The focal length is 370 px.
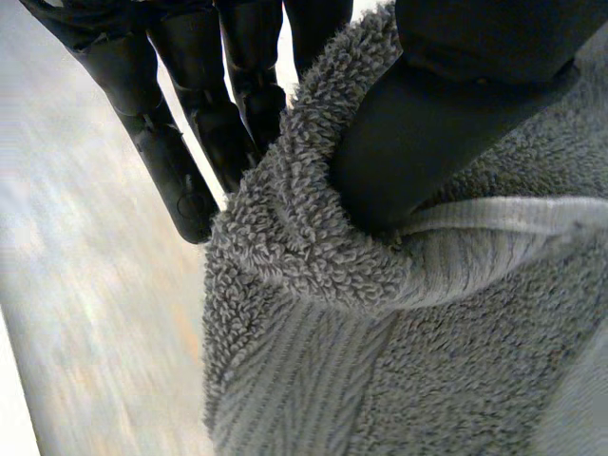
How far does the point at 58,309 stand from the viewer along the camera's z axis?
1.818 feet

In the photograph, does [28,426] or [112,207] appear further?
[112,207]

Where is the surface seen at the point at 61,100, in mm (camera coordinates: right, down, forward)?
(-451, -243, 683)

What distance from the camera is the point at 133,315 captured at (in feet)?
1.83

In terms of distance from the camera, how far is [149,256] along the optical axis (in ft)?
1.95

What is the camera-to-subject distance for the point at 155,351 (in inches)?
21.27

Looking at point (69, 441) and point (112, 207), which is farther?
point (112, 207)

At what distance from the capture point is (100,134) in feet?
2.19

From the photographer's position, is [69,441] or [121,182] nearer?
[69,441]

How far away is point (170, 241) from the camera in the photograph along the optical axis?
1.988 feet

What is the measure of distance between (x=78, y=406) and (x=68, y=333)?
10.3cm

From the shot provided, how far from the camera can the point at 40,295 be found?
559 millimetres

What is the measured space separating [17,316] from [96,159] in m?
0.28

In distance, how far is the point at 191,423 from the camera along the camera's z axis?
49.6 centimetres

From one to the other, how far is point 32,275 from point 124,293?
0.15 m

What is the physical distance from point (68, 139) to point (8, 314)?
1.014 ft

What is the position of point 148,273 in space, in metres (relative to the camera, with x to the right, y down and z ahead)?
(-0.245, 0.066, 0.584)

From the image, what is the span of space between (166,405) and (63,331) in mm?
194

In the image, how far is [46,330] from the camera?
0.54m

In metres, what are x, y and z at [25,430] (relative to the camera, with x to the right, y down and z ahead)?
(-0.366, 0.261, 0.484)

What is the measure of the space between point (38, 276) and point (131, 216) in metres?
0.16
